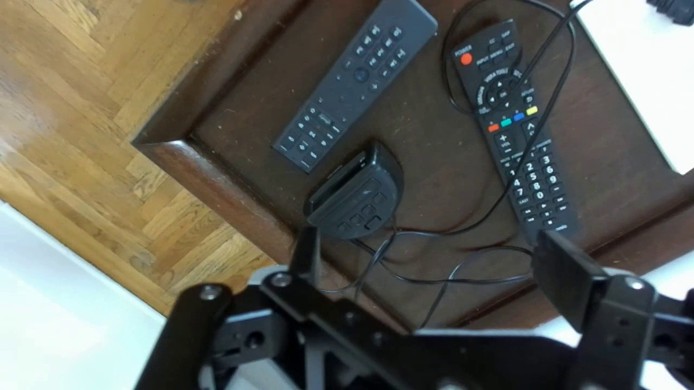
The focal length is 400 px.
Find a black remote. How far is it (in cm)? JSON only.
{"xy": [398, 28], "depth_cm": 30.0}
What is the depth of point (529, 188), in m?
0.36
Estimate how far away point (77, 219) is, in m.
1.34
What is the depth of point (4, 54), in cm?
108.0
